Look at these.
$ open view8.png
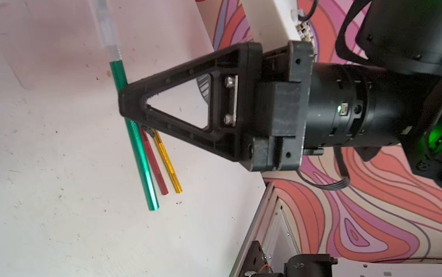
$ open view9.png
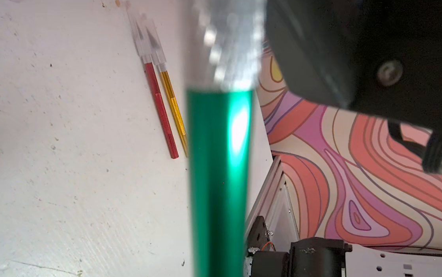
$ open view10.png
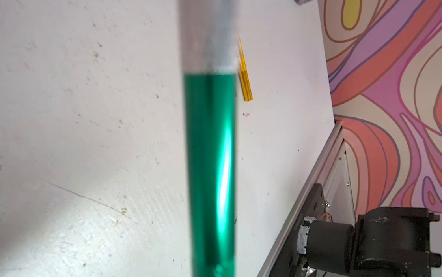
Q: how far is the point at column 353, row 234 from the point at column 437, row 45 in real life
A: around 0.338 metres
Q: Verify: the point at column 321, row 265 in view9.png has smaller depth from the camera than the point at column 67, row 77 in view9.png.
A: nope
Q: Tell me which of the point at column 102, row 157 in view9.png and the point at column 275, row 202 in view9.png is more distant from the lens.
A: the point at column 275, row 202 in view9.png
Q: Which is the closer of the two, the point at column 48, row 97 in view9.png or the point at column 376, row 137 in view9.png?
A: the point at column 48, row 97 in view9.png
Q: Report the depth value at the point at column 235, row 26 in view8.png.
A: around 0.606 metres
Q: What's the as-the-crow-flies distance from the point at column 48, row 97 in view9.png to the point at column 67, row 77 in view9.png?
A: around 0.022 metres
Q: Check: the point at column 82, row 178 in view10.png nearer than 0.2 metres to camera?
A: yep
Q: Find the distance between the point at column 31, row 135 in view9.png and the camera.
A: around 0.167 metres
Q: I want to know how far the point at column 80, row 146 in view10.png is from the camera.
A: around 0.139 metres
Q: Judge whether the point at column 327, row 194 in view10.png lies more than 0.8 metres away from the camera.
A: nope
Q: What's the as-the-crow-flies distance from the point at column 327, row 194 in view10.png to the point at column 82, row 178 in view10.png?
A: around 0.440 metres
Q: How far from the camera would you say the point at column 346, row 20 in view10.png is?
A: around 0.514 metres
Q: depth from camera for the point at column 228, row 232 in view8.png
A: around 0.434 metres
